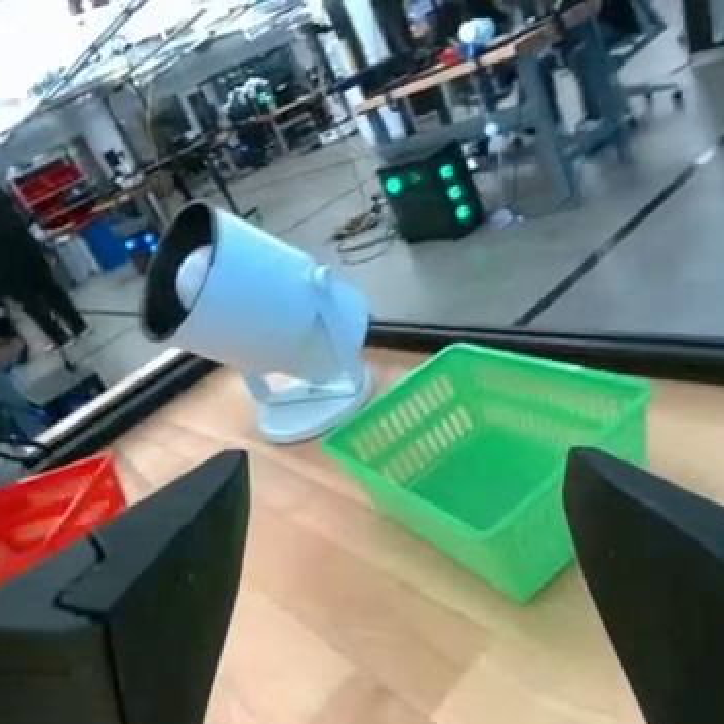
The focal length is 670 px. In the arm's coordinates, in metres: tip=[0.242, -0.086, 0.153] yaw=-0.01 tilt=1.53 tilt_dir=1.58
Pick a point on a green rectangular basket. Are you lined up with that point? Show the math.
Green rectangular basket: pixel (489, 462)
Where the gripper would land if it went straight down: below the image
Gap right in the image ≈ 0.001 m
Gap up in the image ≈ 0.250 m
Image right, in the arm's axes = (cos(yaw), sin(yaw)) = (cos(-0.01), sin(-0.01)) = (1.000, -0.010)
Image up, in the arm's axes = (-sin(yaw), cos(yaw)) = (0.010, 1.000)
Move = gap right * image right + gap up * image up = 0.001 * (1.000, -0.010) + 0.250 * (0.010, 1.000) = (0.004, 0.250) m
New position = tip + move = (0.242, -0.086) + (0.004, 0.250) = (0.246, 0.164) m
Length of the move = sqrt(0.004^2 + 0.250^2) = 0.250 m
Lined up (within 0.02 m)? 0.250 >= 0.02, so no
